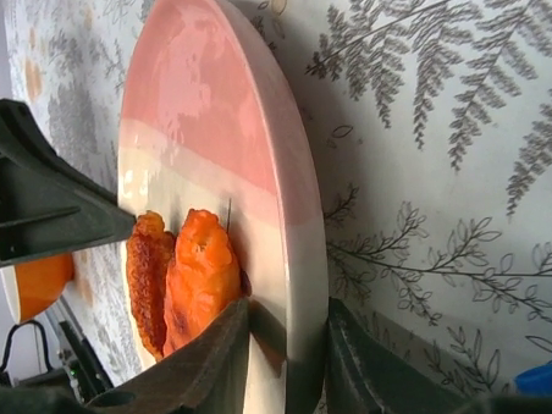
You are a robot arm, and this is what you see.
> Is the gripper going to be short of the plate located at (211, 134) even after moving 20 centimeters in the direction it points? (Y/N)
N
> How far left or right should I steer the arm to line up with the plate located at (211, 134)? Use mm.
29 millimeters left, more or less.
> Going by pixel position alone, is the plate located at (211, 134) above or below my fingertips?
The plate located at (211, 134) appears above the fingertips in the image.
